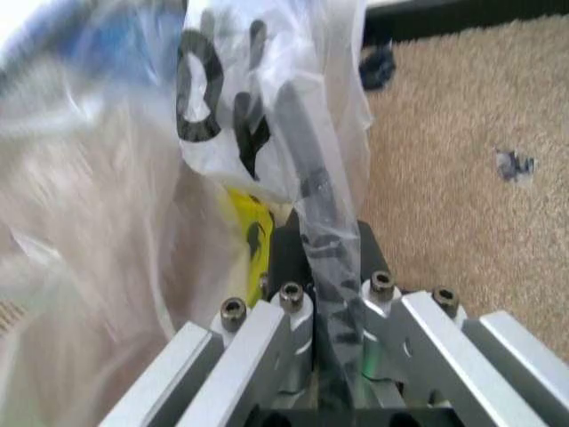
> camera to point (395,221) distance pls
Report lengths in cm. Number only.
35.7
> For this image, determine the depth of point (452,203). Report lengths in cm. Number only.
34.7
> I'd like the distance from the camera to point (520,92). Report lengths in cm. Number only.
35.9
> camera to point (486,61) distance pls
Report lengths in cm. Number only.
37.8
